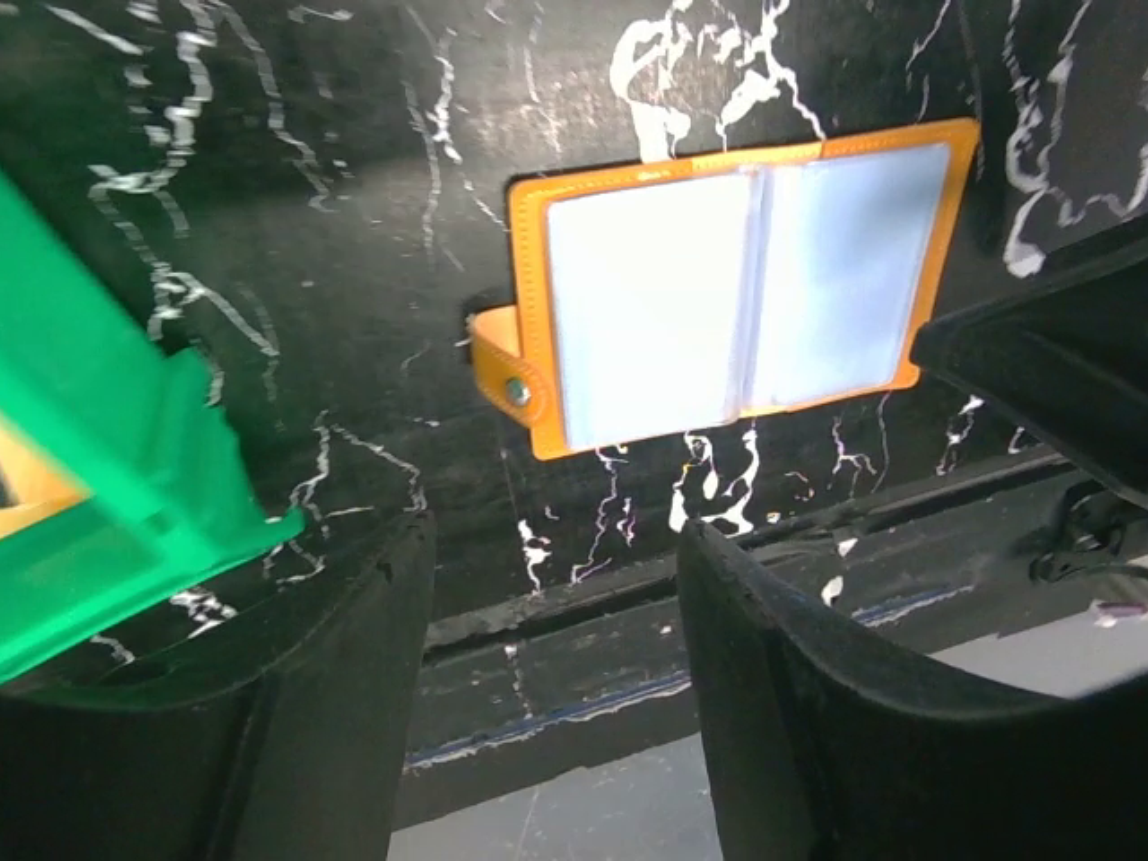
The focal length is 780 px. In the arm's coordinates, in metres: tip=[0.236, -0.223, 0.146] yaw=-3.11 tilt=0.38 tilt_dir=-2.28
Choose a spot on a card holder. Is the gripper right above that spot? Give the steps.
Card holder: pixel (727, 273)
Where the gripper would land: (455, 286)
Offset right in the image ≈ 0.089 m
Offset up in the image ≈ -0.002 m
Image right, in the arm's axes = (cos(yaw), sin(yaw)) = (cos(-3.11), sin(-3.11)) = (-1.000, -0.032)
Image up, in the arm's axes = (-sin(yaw), cos(yaw)) = (0.032, -1.000)
Move = offset right · image right + offset up · image up = 0.089 · (-1.000, -0.032) + (-0.002) · (0.032, -1.000) = (-0.089, -0.001) m
New position = tip + move = (0.236, -0.223) + (-0.089, -0.001) = (0.147, -0.224) m
Length of the move = √((-0.089)² + (-0.001)²) = 0.089 m
Lined up (within 0.02 m)? 0.089 ≥ 0.02, so no
